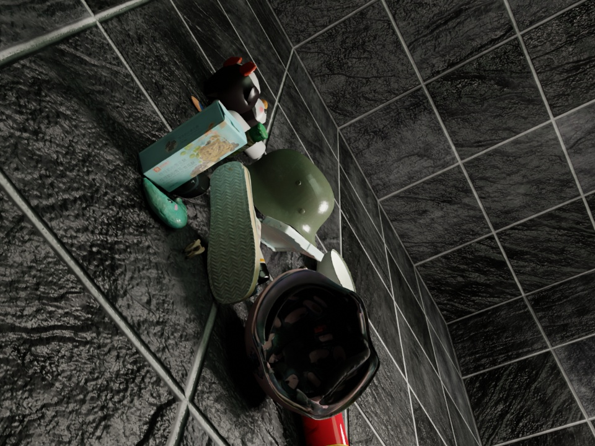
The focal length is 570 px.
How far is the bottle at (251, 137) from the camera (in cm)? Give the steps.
Opposite edges: (230, 154), (266, 130)
Real size across the view ≈ 10.2 cm
Size in the image = sqrt((266 - 230)^2 + (154 - 130)^2) = 43 px
Distance = focal length * real size / size in the image = 570 * 10.2 / 43 = 135.2 cm
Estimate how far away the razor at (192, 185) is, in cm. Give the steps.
Opposite edges: (172, 194), (207, 173)
Real size across the view ≈ 7.6 cm
Size in the image = sqrt((207 - 172)^2 + (194 - 173)^2) = 41 px
Distance = focal length * real size / size in the image = 570 * 7.6 / 41 = 105.7 cm
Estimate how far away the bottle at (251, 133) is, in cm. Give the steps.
Opposite edges: (258, 99), (256, 160)
Real size across the view ≈ 15.4 cm
Size in the image = sqrt((258 - 256)^2 + (160 - 99)^2) = 61 px
Distance = focal length * real size / size in the image = 570 * 15.4 / 61 = 143.9 cm
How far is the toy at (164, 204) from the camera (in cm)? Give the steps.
Opposite edges: (142, 178), (184, 226)
Real size across the view ≈ 10.7 cm
Size in the image = sqrt((184 - 142)^2 + (226 - 178)^2) = 64 px
Distance = focal length * real size / size in the image = 570 * 10.7 / 64 = 95.3 cm
